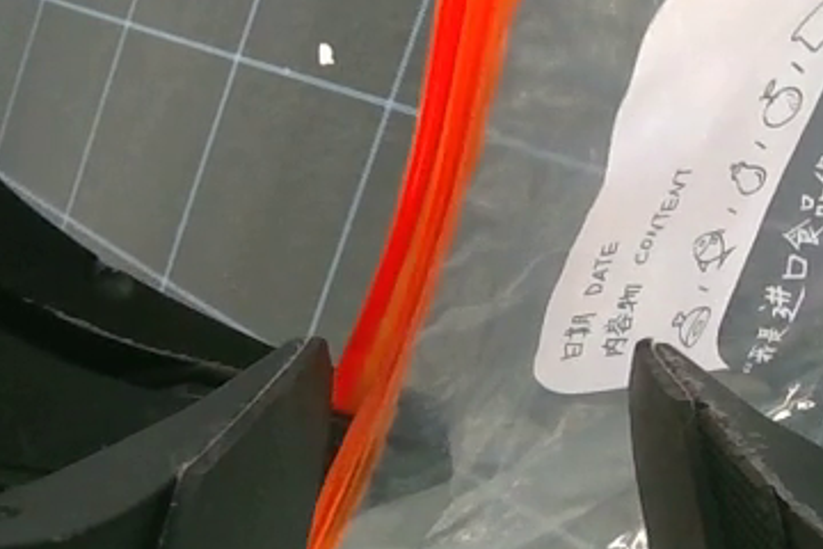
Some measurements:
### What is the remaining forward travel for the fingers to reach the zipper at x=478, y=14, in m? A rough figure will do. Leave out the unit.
0.03

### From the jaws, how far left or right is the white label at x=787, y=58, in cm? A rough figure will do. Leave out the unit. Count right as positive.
9

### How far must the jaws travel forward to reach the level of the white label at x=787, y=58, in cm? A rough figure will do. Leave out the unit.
12

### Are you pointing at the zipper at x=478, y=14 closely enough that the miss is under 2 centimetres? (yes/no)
no

